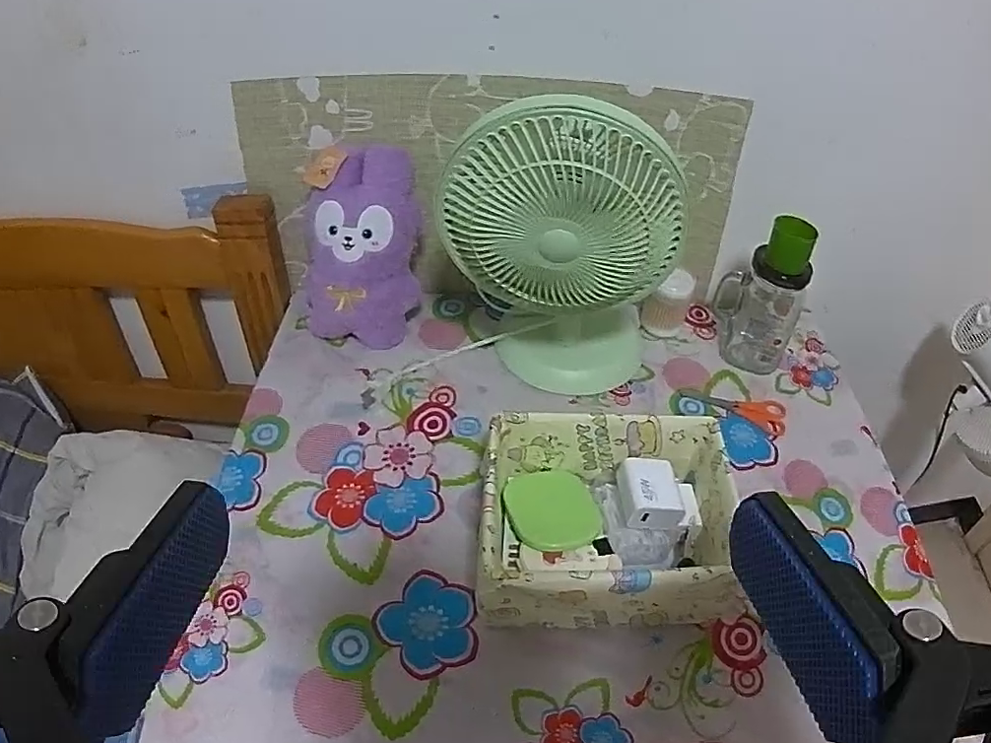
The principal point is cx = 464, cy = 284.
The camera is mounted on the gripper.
Camera-frame coordinates of the green desk fan (x right, y down, z forward), in cm?
Answer: (6.8, -8.7, 45.9)
Using a camera-centered coordinate system with x right, y down, z forward, where is the purple plush rabbit, in cm?
Answer: (-11.8, -9.8, 64.5)
